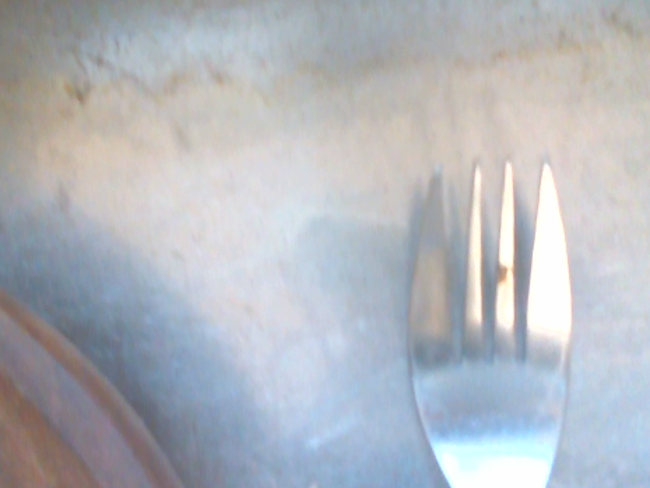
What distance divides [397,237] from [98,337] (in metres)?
0.060

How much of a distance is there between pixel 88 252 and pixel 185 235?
1.9 centimetres

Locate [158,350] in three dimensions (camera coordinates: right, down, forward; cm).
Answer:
(-3.2, 2.0, 16.2)

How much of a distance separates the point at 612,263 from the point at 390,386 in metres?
0.049

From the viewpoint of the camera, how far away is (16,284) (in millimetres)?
162

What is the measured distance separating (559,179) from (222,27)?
0.071 m

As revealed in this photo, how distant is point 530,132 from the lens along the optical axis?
0.542 ft

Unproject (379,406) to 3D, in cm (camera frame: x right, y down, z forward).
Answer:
(1.0, 3.1, 16.2)

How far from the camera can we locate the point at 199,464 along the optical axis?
0.528 ft

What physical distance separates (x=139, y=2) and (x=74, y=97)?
0.073 feet

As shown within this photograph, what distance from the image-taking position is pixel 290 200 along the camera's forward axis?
16.4cm

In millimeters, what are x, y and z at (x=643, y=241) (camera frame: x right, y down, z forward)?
(61, -1, 164)

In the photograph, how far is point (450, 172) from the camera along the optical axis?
0.540 ft

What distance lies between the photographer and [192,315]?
162mm

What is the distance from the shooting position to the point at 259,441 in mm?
161

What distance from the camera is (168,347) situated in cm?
16.2

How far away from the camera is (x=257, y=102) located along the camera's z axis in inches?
6.49
